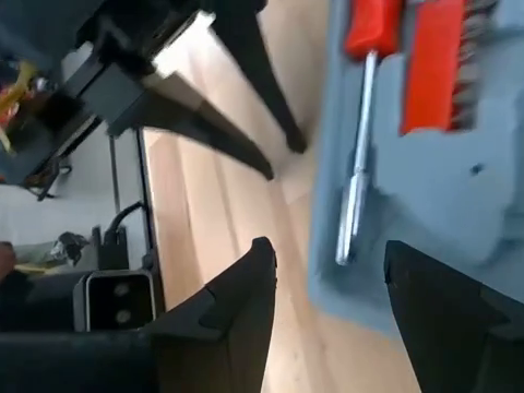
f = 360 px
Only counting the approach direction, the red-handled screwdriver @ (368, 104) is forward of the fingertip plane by 4.5 centimetres.
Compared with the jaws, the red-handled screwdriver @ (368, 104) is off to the right.
